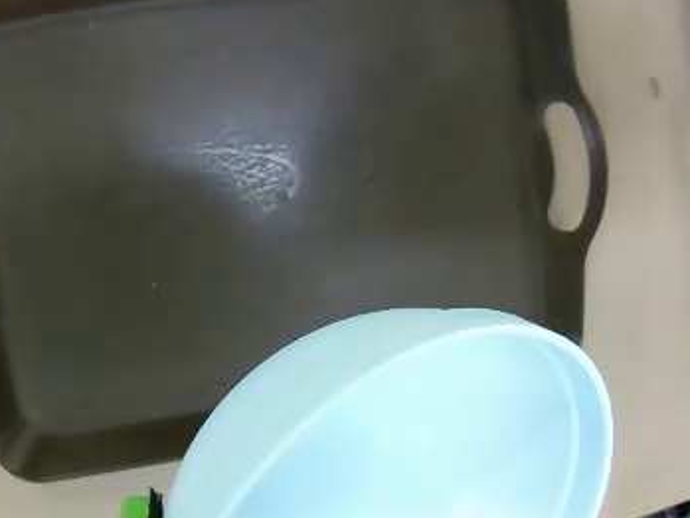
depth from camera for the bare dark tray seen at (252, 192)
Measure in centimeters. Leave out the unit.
41.8
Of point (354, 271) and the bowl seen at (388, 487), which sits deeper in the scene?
point (354, 271)
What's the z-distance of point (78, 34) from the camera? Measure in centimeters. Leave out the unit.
37.4
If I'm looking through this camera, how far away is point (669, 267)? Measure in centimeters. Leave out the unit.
52.7
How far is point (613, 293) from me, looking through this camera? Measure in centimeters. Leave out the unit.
51.4
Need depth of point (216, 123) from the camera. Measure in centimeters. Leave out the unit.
40.5
